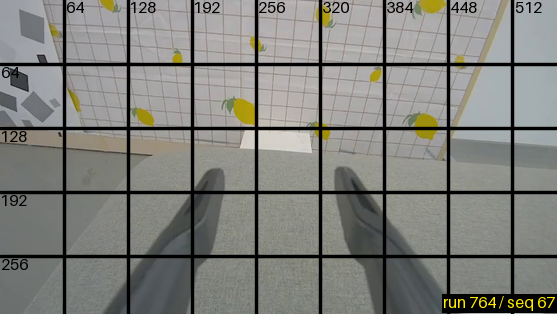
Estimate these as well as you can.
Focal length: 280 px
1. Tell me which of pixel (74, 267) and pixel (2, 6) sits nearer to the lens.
pixel (74, 267)
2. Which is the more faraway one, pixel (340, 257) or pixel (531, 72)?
pixel (531, 72)
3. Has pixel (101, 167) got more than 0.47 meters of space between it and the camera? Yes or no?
Yes
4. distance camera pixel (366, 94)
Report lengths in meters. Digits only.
0.828
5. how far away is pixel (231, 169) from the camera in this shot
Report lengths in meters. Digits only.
0.369
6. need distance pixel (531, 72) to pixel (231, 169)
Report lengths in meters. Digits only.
1.111
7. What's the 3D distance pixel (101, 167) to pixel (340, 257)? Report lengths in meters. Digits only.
0.888
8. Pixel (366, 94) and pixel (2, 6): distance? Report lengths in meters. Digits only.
1.016
